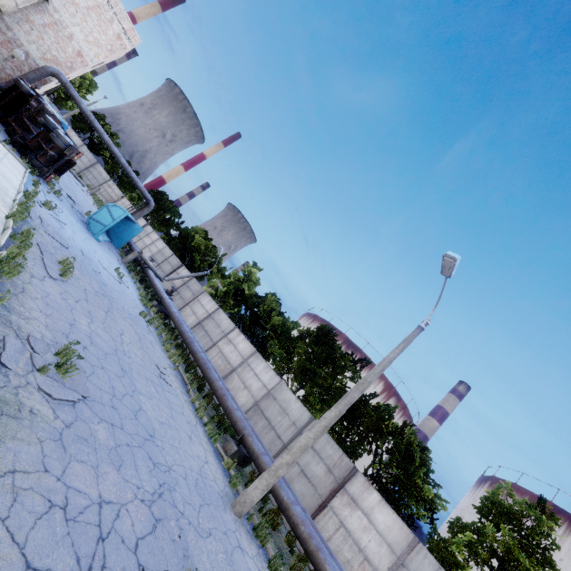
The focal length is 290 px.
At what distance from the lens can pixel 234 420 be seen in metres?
12.5

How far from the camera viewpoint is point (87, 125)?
5126cm

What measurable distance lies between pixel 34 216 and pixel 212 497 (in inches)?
472

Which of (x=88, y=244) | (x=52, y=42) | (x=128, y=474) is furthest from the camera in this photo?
(x=52, y=42)

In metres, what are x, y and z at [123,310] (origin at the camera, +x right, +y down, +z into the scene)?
(-7.44, 1.18, 13.41)

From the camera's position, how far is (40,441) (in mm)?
4227

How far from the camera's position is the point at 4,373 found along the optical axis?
4545mm

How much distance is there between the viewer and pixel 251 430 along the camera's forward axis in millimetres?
12192

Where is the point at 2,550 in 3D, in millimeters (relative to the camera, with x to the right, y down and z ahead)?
(-2827, 2649, 2899)

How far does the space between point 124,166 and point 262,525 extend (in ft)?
94.6

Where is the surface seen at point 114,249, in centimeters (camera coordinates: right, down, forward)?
(-1463, -309, 2499)

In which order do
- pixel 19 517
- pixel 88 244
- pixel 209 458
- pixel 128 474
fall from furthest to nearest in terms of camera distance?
pixel 88 244 → pixel 209 458 → pixel 128 474 → pixel 19 517

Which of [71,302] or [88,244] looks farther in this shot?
[88,244]

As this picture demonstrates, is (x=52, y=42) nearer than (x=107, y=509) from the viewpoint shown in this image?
No

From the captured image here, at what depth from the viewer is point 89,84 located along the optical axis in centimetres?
4412

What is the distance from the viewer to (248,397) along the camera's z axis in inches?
650

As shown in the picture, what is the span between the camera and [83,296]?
10.1 m

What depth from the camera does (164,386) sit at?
10978 millimetres

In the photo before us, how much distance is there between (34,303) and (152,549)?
5769mm

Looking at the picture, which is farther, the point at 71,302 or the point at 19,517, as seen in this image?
the point at 71,302

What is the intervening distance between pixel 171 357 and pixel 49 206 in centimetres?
924

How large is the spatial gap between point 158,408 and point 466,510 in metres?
88.3

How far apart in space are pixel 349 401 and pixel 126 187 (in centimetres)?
5813
